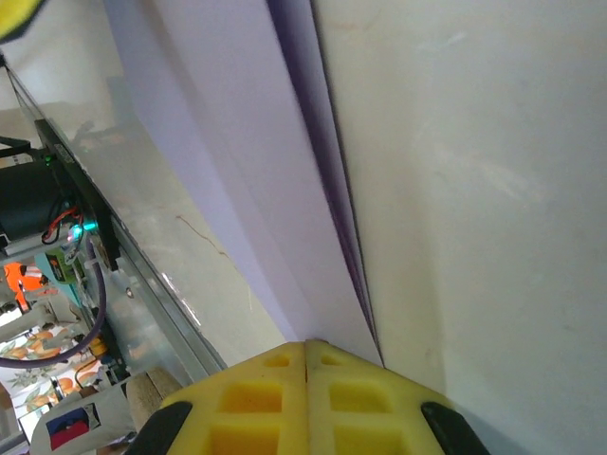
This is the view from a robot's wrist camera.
The distance from the camera to the spot at 425,366 is 6.5 centimeters.
Relative to the camera, the spot at 254,163 sits at a depth of 8.3 centimeters.
Seen from the camera, the spot at 396,315 lies at a depth of 6.7 centimeters.
